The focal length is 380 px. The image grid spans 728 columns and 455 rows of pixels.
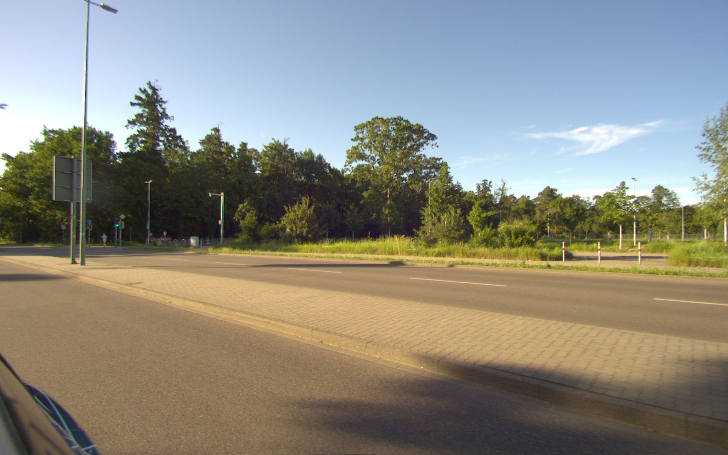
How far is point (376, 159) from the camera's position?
73551mm

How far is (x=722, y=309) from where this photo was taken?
21.9 ft

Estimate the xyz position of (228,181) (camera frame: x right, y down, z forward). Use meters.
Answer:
(-24.96, -8.35, 72.79)

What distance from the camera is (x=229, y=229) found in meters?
74.1

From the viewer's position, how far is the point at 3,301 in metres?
9.50

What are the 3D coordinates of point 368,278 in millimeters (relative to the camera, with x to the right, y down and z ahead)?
(336, 1730, 12946)

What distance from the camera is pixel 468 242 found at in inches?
1039

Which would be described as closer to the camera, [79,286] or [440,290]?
[440,290]

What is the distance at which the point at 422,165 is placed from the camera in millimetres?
68513

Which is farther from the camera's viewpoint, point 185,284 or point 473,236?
point 473,236

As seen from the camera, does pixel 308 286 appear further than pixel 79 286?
No

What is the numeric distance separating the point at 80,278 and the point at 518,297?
578 inches

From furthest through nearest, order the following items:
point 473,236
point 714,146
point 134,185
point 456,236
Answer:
point 134,185 → point 473,236 → point 456,236 → point 714,146

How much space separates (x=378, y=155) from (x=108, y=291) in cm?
6506

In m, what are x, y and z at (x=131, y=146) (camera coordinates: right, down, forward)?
(-38.78, -13.28, 64.75)

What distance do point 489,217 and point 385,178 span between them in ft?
98.1

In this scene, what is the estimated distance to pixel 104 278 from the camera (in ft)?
43.5

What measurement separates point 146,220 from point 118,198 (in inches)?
236

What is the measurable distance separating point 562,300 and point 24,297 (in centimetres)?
1339

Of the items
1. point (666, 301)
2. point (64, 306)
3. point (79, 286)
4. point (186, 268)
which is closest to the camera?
point (666, 301)

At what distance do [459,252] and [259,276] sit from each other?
483 inches

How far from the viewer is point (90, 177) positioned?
63.4 ft

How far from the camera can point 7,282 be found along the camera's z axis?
46.3 ft
